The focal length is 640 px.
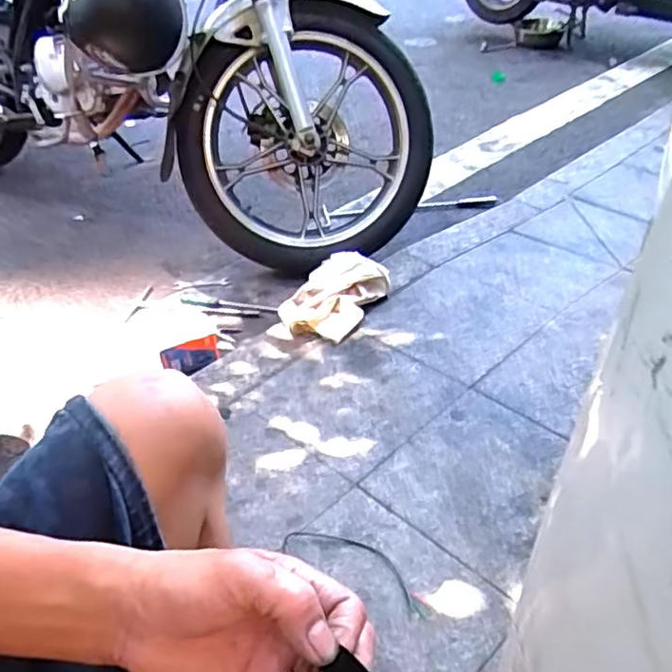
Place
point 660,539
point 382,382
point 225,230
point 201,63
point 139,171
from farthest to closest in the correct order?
point 139,171, point 225,230, point 201,63, point 382,382, point 660,539

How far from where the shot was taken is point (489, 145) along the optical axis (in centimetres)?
203.2

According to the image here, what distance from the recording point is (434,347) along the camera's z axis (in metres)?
1.235

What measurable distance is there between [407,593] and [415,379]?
418mm

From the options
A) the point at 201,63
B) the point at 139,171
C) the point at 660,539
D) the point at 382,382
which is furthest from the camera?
the point at 139,171

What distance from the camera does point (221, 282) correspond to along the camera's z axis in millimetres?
1515

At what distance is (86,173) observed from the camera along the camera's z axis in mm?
1842

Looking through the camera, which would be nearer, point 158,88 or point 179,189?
point 158,88

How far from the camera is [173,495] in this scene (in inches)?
16.66

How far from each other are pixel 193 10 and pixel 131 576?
59.04 inches

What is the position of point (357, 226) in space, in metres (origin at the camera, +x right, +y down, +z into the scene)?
(0.051, -0.254, 1.499)

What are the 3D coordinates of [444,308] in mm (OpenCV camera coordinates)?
(224, -57, 1332)

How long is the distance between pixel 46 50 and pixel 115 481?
4.975ft

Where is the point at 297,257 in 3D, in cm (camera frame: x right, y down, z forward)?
(-9.1, -18.8, 152.6)

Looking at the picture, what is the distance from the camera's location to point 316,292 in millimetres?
1316

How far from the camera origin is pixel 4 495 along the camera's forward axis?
0.413m

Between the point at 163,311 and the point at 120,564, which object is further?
the point at 163,311

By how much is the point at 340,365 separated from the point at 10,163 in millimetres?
1351

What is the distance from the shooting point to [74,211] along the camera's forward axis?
178.4 cm

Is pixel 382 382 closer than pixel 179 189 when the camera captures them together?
Yes

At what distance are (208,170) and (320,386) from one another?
0.607 meters

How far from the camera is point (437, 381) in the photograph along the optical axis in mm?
1158

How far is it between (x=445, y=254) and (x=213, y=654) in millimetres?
1270
